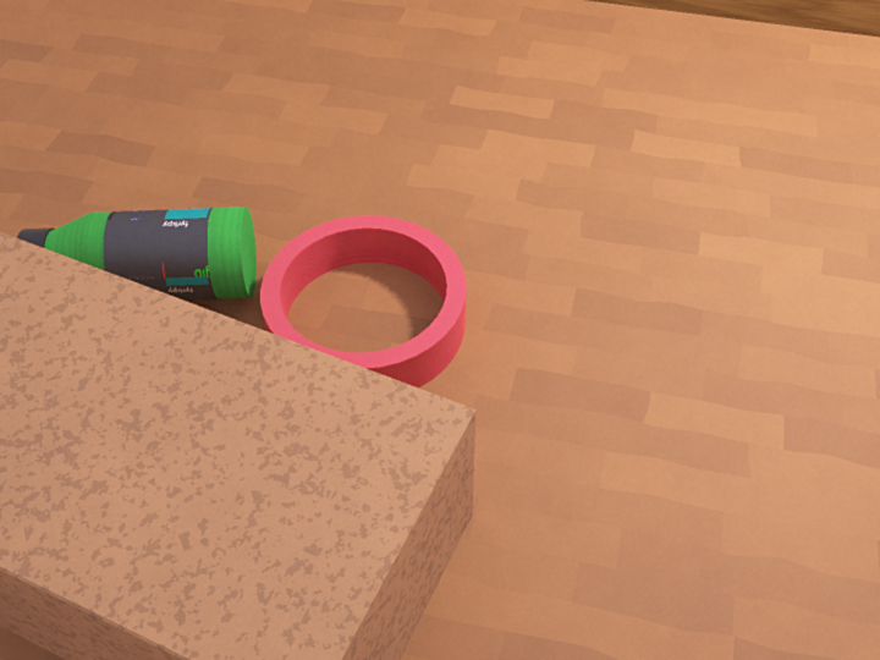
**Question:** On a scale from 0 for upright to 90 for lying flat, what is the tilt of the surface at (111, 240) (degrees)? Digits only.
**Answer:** 67

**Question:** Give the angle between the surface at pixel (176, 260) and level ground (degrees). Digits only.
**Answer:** 52

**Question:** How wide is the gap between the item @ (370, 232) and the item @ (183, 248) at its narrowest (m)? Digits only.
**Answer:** 0.008

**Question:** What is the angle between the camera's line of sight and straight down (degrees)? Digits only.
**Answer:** 40

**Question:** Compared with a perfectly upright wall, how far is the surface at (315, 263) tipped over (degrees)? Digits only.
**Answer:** 0

